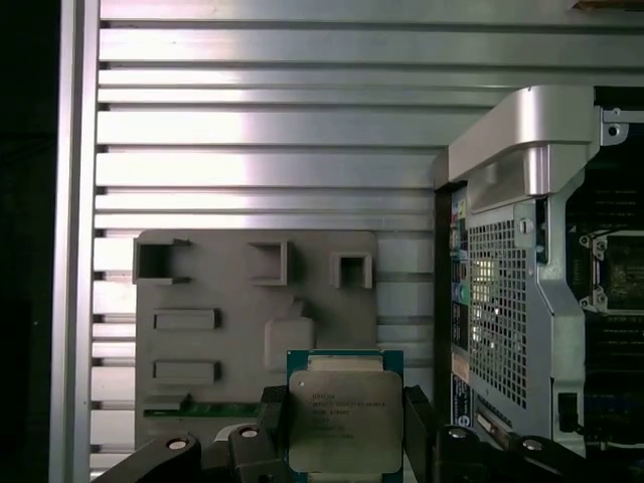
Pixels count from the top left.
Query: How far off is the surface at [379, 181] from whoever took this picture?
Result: 374 millimeters.
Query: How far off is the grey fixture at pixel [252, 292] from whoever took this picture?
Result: 363 millimeters.
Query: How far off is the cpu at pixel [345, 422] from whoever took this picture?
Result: 148 millimeters.
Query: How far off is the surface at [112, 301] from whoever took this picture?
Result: 369 millimeters.
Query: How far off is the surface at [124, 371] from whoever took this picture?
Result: 366 millimeters.
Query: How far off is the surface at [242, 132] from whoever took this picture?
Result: 375 millimeters.
